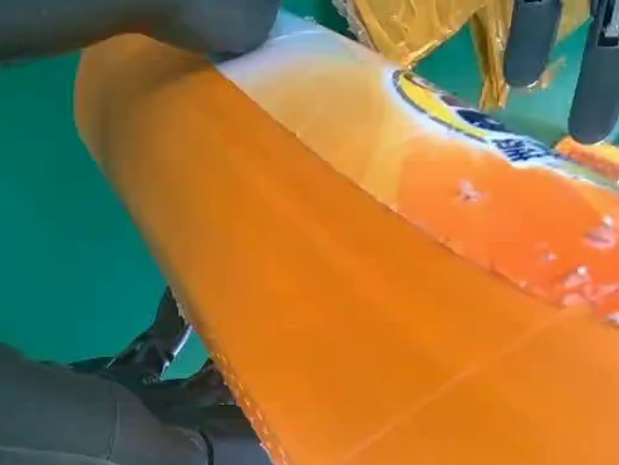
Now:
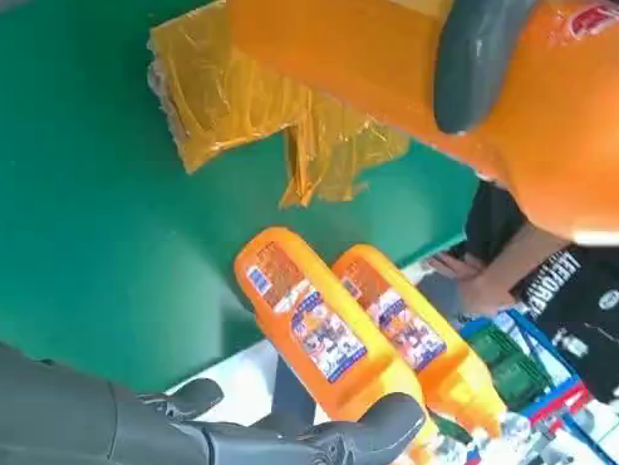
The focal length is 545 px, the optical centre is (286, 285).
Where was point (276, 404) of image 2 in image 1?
hidden
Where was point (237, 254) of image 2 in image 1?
hidden
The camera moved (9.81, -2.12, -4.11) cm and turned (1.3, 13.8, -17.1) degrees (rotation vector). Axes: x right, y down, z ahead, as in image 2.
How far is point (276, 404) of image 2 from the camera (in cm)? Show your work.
Match in image 1: hidden, so can't triangulate
Depth by eye ≈ 93.1 cm
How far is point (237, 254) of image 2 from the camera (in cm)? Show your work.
Match in image 1: hidden, so can't triangulate
Depth by eye ≈ 58.9 cm
